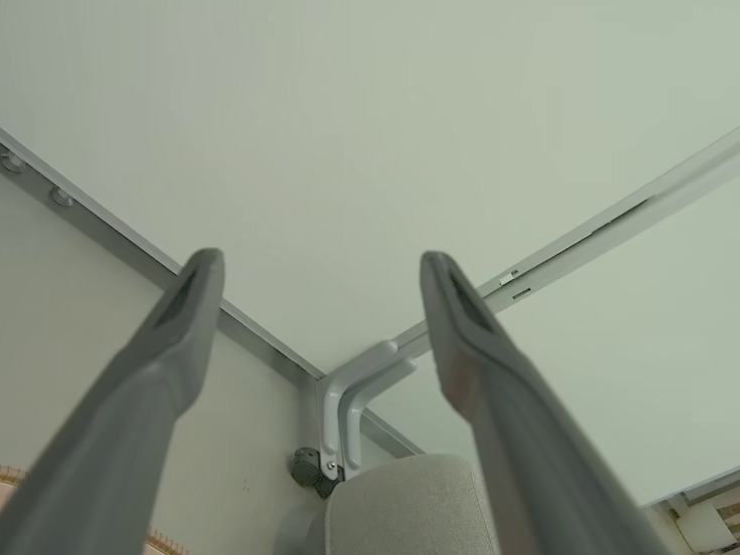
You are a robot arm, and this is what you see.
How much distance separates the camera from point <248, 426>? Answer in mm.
About 841 mm.
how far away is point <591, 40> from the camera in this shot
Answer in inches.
Depth: 25.7 in.
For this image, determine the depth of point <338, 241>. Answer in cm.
Close to 79.7 cm.
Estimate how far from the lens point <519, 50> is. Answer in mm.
I'd say 647 mm.
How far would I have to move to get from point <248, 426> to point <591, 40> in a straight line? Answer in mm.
That's roughly 772 mm.
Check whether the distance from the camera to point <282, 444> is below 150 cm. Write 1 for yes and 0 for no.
1
